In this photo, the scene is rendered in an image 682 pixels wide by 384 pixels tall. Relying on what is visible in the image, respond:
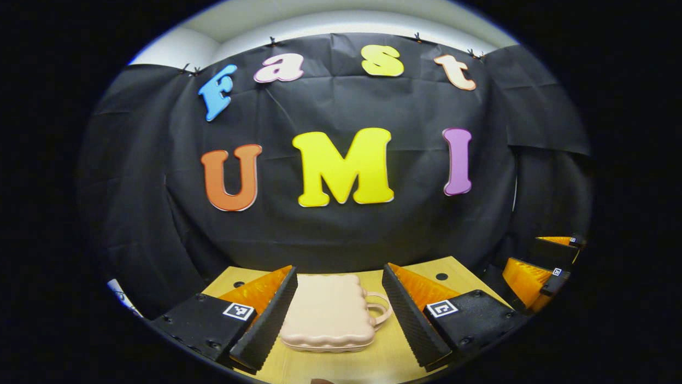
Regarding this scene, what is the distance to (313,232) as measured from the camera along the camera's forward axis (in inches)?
23.45

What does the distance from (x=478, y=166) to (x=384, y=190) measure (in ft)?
1.53

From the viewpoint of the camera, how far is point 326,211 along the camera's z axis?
0.59 meters

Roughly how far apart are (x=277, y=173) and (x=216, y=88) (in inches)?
24.12

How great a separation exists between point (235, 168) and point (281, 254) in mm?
421

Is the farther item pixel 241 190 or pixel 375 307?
pixel 241 190

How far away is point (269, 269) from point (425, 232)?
2.204ft

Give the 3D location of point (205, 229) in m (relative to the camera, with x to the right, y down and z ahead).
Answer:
(-0.609, 0.189, 0.587)

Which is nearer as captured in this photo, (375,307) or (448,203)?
(375,307)

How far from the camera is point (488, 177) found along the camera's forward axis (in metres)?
0.56

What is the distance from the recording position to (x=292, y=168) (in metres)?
0.57

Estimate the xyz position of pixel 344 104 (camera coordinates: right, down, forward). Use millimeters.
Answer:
(12, -353, 542)

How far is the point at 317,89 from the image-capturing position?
0.54 m

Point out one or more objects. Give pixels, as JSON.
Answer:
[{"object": "handle", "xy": [384, 309]}, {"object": "small pink suitcase", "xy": [327, 314]}]

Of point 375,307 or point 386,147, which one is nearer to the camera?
point 375,307

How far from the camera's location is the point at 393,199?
585mm

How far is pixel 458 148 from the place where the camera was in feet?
1.81

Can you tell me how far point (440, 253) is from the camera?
0.64m
